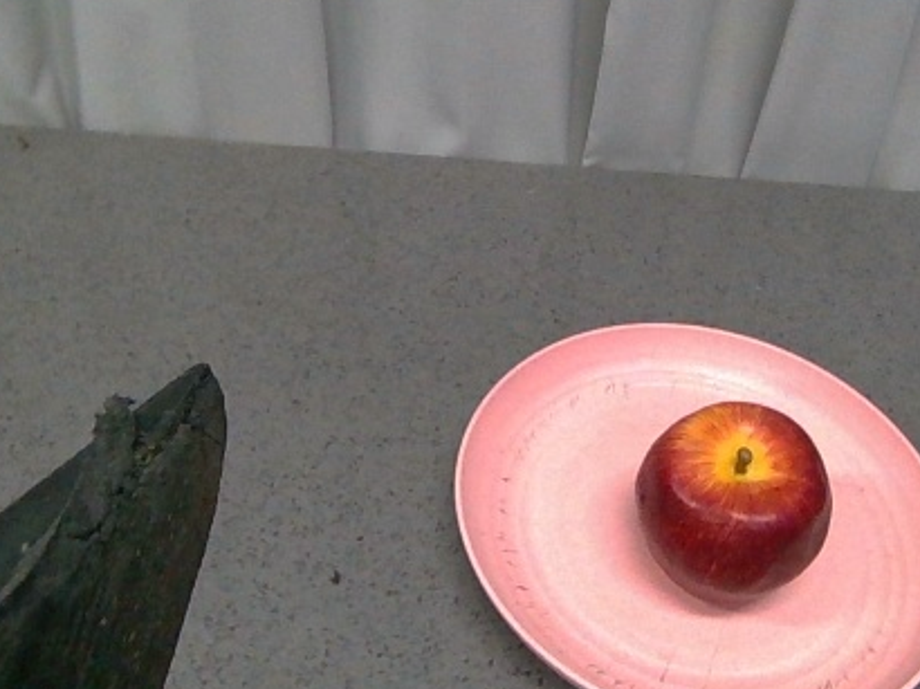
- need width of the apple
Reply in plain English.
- The estimated width of the apple is 7.8 cm.
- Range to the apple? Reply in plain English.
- The camera sees the apple at a depth of 35.7 cm.
